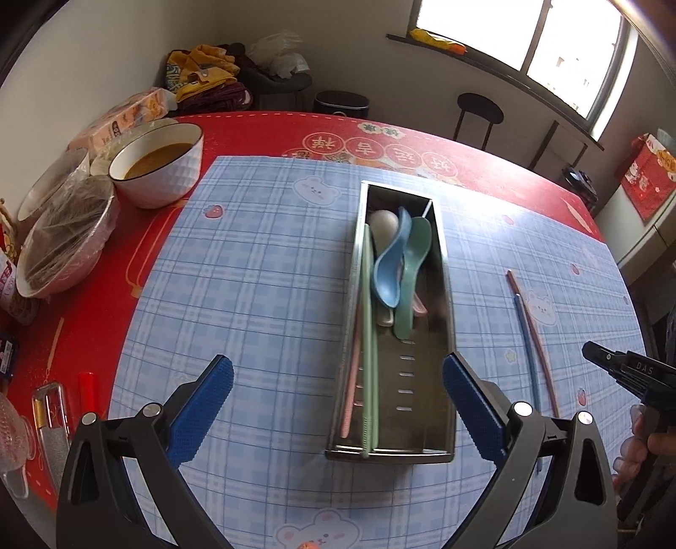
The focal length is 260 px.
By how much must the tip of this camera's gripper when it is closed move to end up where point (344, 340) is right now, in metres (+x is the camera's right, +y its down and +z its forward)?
(0.007, 0.008, 0.056)

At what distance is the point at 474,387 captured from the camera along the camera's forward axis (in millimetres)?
79

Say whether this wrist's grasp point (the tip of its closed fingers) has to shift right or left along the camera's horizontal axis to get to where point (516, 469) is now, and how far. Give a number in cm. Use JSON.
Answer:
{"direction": "right", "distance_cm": 4.4}

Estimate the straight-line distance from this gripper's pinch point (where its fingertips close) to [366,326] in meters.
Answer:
0.079

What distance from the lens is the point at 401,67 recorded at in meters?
0.839

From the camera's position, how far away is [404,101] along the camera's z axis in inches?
38.70

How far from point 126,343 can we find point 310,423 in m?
0.196

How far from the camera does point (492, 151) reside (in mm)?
1130

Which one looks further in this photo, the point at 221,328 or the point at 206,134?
the point at 206,134

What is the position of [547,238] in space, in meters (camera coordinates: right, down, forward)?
(0.394, -0.078, 0.363)

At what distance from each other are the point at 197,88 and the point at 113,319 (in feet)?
2.100

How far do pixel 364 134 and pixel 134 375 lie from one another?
522mm

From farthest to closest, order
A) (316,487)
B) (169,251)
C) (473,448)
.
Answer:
(169,251) > (473,448) > (316,487)

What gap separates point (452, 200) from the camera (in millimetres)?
364

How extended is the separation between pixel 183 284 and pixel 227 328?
0.073 meters

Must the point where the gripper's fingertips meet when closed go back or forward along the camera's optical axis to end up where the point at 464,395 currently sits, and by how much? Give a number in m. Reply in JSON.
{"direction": "back", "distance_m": 0.048}

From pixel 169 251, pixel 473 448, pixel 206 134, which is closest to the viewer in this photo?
pixel 473 448

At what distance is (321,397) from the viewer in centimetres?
20.0

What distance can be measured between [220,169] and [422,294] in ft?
1.096

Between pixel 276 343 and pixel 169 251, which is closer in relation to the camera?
pixel 276 343

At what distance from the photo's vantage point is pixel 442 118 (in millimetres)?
1021

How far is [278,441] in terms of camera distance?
0.175 m

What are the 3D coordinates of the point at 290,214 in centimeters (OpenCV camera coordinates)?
(-5.5, -8.0, 30.4)

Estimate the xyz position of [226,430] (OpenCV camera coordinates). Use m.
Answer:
(-0.089, 0.122, 0.172)

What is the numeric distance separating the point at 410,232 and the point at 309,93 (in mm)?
1077

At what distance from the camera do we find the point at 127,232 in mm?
264

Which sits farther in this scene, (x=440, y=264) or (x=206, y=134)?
(x=206, y=134)
